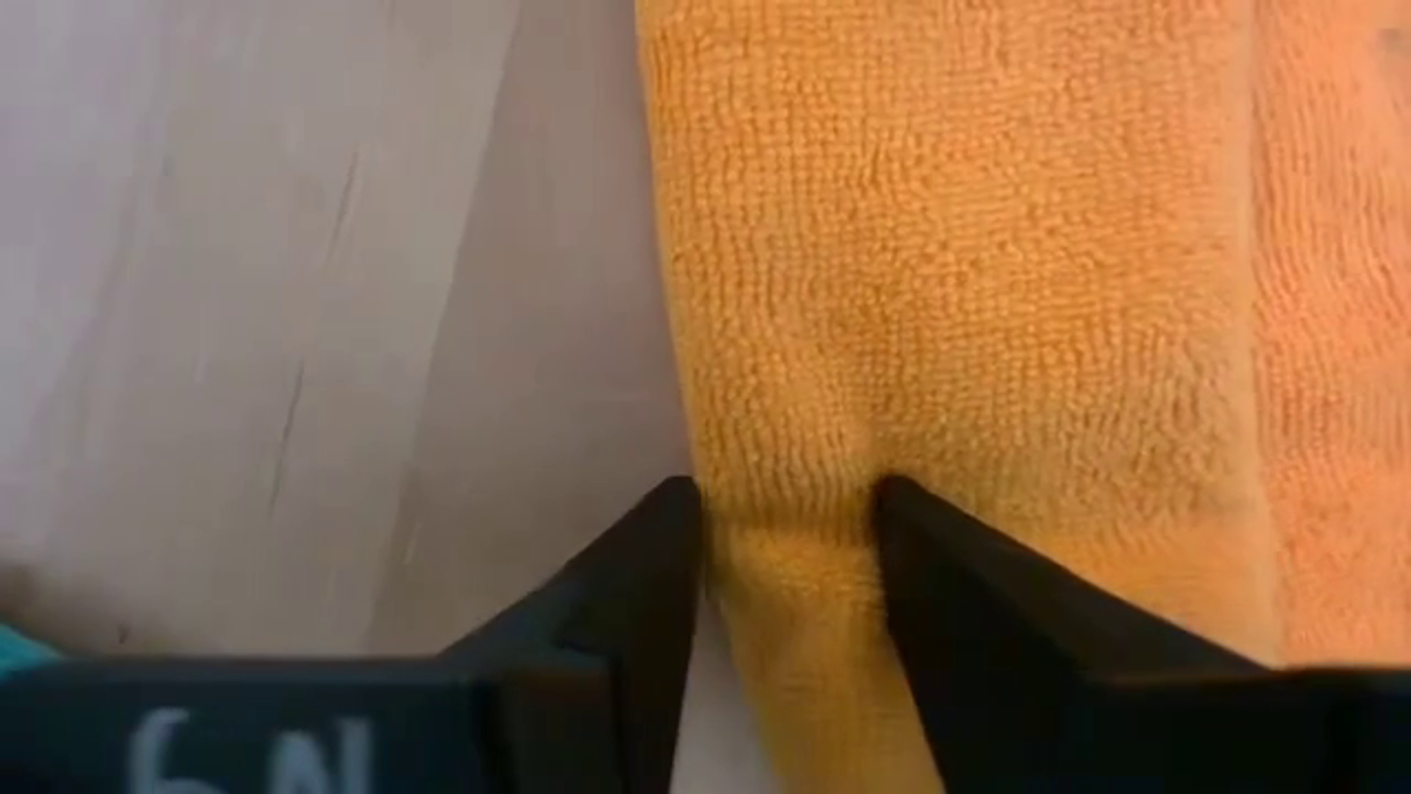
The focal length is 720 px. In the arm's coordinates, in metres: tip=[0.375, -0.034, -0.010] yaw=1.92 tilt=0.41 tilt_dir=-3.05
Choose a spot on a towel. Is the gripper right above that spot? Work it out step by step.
Towel: pixel (1037, 210)
Where the gripper would land: (775, 520)
Gap right in the image ≈ 0.037 m
Gap up in the image ≈ 0.046 m
Image right, in the arm's axes = (cos(yaw), sin(yaw)) = (cos(1.92), sin(1.92)) = (-0.342, 0.940)
Image up, in the arm's axes = (-sin(yaw), cos(yaw)) = (-0.940, -0.342)
Move = gap right × image right + gap up × image up = 0.037 × (-0.342, 0.940) + 0.046 × (-0.940, -0.342) = (-0.056, 0.019) m
Goal = tip + move = (0.375, -0.034) + (-0.056, 0.019) = (0.319, -0.015) m
Distance to move = √((-0.056)² + 0.019²) = 0.059 m
Lined up (within 0.02 m)? 0.059 ≥ 0.02, so no
